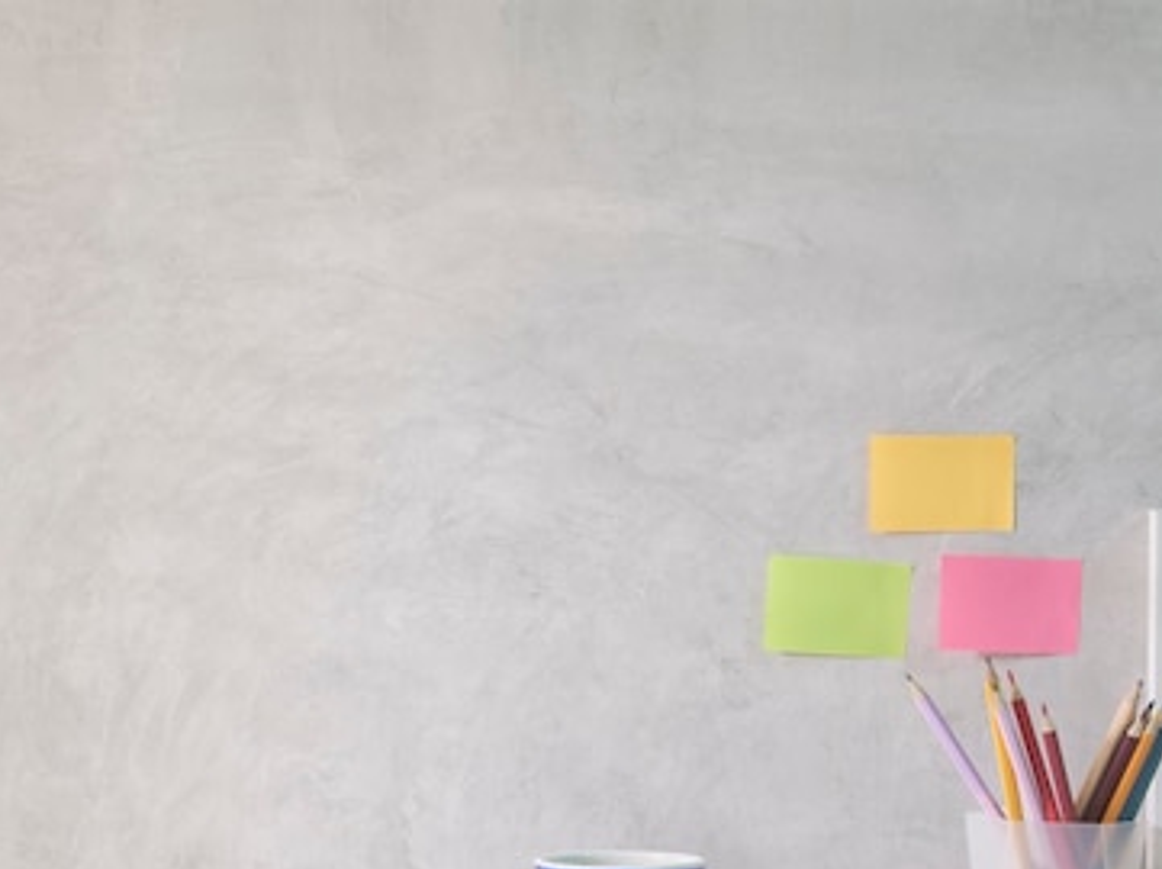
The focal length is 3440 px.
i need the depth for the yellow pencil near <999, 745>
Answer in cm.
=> 172.0
